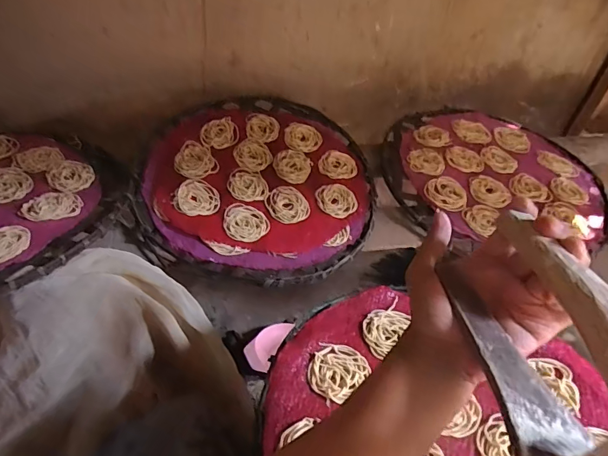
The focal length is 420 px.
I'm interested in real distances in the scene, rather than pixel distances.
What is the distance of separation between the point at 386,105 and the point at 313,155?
1.198 ft

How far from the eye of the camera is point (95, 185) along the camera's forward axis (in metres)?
0.624

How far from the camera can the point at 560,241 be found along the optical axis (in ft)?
0.881

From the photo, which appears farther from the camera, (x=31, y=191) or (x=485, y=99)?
(x=485, y=99)

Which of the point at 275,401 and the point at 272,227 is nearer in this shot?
the point at 275,401

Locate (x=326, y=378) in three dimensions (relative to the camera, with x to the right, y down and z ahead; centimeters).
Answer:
(2.1, 15.0, 42.4)

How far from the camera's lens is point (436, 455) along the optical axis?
0.383 metres

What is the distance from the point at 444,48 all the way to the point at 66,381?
38.13 inches

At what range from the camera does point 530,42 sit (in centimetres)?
100.7

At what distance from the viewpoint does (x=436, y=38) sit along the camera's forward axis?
3.137ft

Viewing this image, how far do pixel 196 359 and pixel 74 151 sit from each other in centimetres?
41.8

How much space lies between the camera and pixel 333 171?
0.739 meters

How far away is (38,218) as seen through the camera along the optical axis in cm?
53.4

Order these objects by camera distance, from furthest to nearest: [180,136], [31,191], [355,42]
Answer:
[355,42] > [180,136] > [31,191]

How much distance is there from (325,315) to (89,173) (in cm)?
42.9

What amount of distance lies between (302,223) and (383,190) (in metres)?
0.172

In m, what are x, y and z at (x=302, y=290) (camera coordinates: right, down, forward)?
(-0.005, 0.149, 1.008)

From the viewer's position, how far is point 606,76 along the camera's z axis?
3.504 feet

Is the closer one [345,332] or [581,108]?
[345,332]

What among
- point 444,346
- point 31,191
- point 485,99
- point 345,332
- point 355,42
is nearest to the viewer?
point 444,346

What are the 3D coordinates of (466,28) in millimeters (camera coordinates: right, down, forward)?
(355, -437, 953)

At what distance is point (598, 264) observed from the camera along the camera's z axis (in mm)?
1240

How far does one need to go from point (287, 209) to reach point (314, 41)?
1.410 feet
